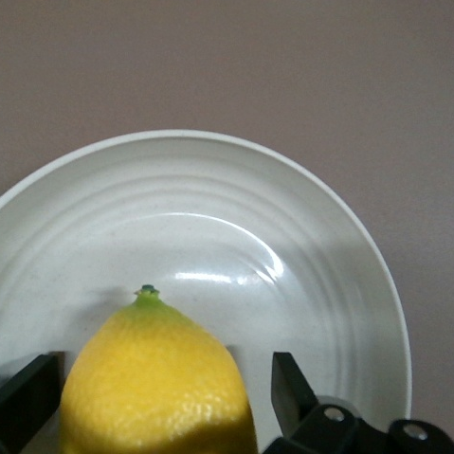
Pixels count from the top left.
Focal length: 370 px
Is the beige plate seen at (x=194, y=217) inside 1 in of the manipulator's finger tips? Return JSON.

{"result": false}

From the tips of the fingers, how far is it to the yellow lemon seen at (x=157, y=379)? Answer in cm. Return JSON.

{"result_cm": 6.5}

